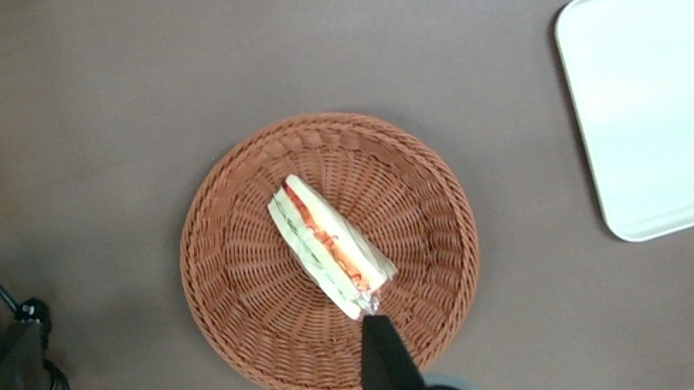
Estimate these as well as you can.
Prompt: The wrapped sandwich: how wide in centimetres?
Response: 5.9

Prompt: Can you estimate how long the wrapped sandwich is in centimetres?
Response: 13.9

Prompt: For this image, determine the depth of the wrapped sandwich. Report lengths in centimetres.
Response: 48.9

